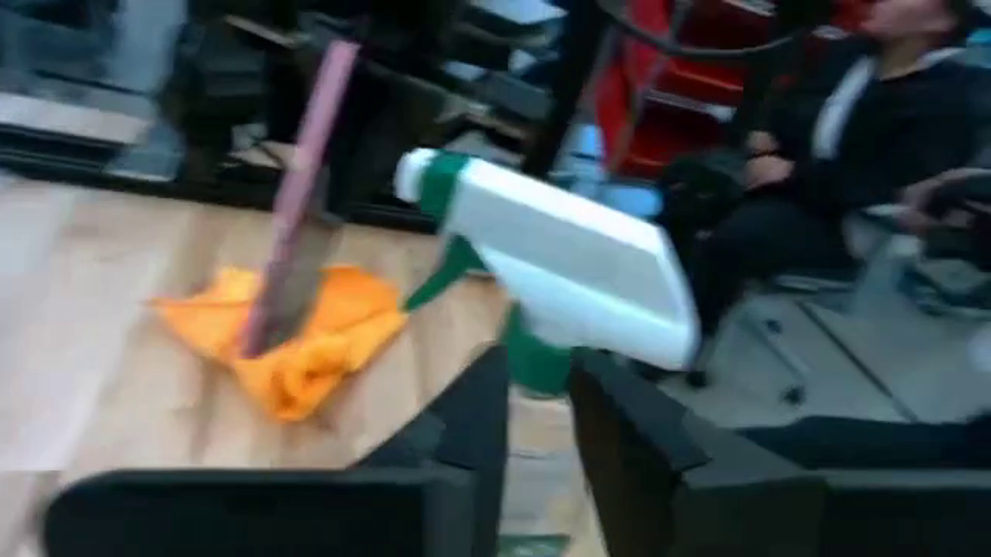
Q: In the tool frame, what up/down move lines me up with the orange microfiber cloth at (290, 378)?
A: It's 5.1 inches down in the gripper's frame.
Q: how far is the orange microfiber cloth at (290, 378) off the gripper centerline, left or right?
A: 6.3 inches to the left, more or less.
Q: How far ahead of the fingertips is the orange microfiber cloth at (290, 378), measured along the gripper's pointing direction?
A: Close to 8.4 inches.
